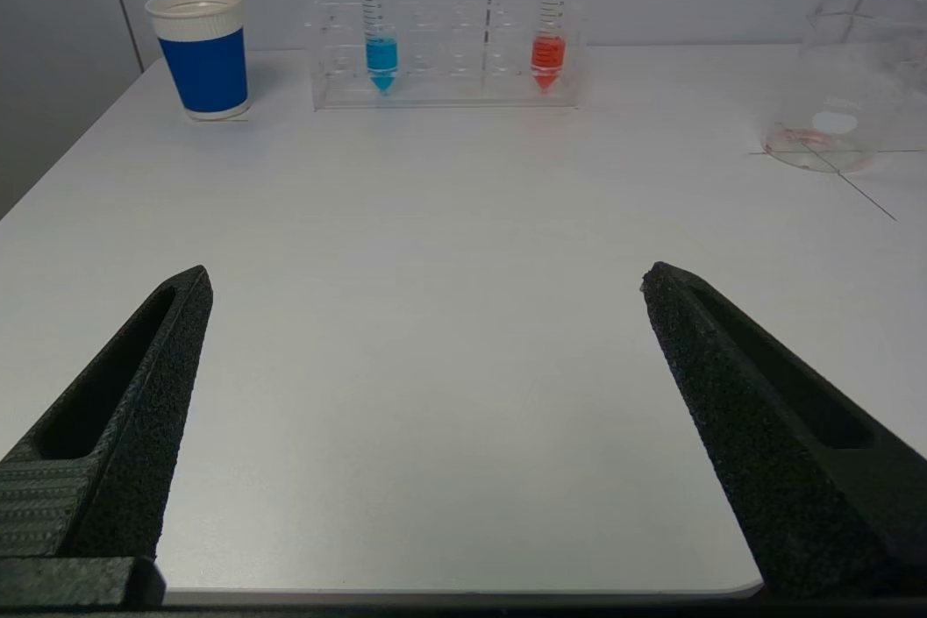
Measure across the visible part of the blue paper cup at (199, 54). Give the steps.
Actual size ≈ 6.5 cm
Edge pixels: (166, 57), (244, 52)
Apparent size = sqrt((244 - 166)^2 + (57 - 52)^2) = 78 px
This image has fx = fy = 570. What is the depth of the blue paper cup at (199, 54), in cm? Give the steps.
Depth = focal length * actual size / apparent size = 570 * 6.5 / 78 = 47.5 cm
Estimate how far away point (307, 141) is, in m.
0.47
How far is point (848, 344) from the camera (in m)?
0.29
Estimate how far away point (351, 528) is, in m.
0.22
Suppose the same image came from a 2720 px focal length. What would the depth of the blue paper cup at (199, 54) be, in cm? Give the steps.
Depth = focal length * actual size / apparent size = 2720 * 6.5 / 78 = 226.7 cm
